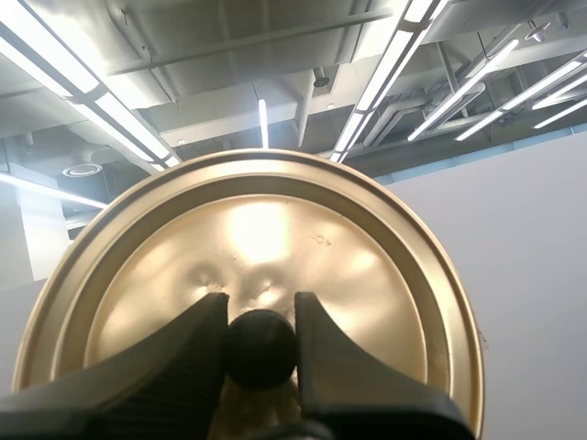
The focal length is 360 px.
From the lens, the spot at x=481, y=234 is about 0.51 m away.
For the spot at x=514, y=396 versus the spot at x=6, y=225, the deeper object is the spot at x=6, y=225.
The segment joining the spot at x=203, y=146 and the spot at x=6, y=225 has a length of 2.13 m.
The distance of the spot at x=511, y=140 from the spot at x=481, y=234 is about 5.52 m.
Along the camera's viewing axis, the spot at x=8, y=208 is 3.14 m out.
From the viewpoint, the spot at x=511, y=140 is farther than the spot at x=268, y=39 by approximately 3.05 m.
The Euclidean distance from the spot at x=8, y=208 to the spot at x=514, y=396 measures 3.94 m.
